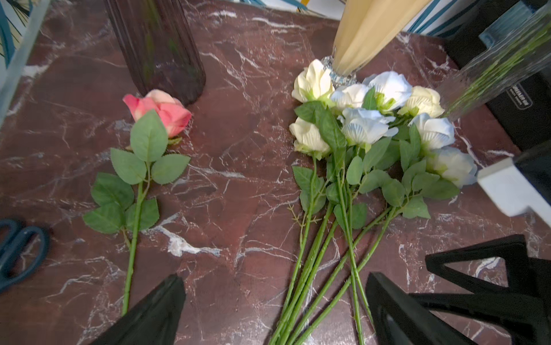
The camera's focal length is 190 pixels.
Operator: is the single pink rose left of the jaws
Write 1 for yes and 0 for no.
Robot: 1
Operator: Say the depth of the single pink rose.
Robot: About 0.248 m.
